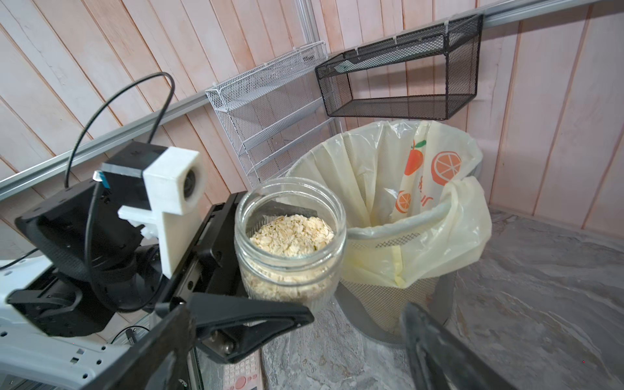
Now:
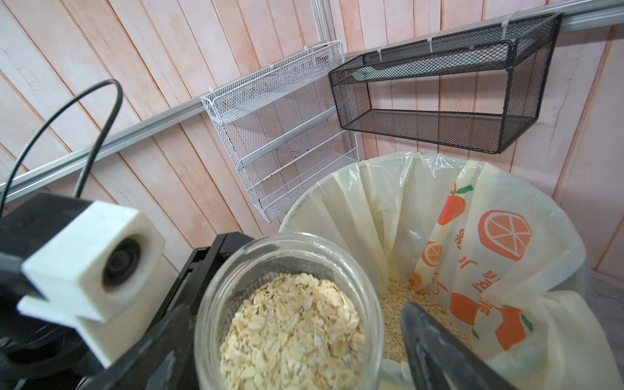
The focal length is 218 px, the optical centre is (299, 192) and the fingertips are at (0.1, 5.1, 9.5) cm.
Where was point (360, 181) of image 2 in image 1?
[344, 148]
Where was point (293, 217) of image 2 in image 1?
[292, 175]
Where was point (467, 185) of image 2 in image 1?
[422, 140]
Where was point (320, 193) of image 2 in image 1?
[313, 158]
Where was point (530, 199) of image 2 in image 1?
[458, 137]
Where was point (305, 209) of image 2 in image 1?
[301, 170]
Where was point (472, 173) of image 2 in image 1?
[424, 130]
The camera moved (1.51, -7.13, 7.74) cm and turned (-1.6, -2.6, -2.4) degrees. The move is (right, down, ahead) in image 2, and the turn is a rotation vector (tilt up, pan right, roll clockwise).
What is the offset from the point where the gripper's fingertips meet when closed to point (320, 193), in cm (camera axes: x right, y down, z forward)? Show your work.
Same point in image 1: (313, 158)
Lens distortion: small, but non-square pixels can throw off triangulation
Estimated depth: about 33.0 cm
Right of the camera = (x - centre x) * depth / focal length = (320 - 299) * 33.0 / 218 = 3.2 cm
Down from the camera = (y - centre y) * depth / focal length = (193 - 192) * 33.0 / 218 = 0.2 cm
Offset = (right, down, depth) - fingertips = (3.2, 0.2, 33.0) - (0.1, 5.1, 9.5) = (3.1, -4.9, 23.5) cm
Would closing now pinch that exact spot? no
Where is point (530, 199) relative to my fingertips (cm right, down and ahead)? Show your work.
Same point in image 1: (458, 137)
Lens distortion: small, but non-square pixels can throw off triangulation
Estimated depth: about 19.9 cm
Right of the camera = (x - centre x) * depth / focal length = (530 - 299) * 19.9 / 218 = 21.1 cm
Down from the camera = (y - centre y) * depth / focal length = (199 - 192) * 19.9 / 218 = 0.6 cm
Offset = (right, down, depth) - fingertips = (21.1, 0.6, 19.9) - (0.1, 5.1, 9.5) = (21.0, -4.5, 10.4) cm
Would closing now pinch that exact spot? no
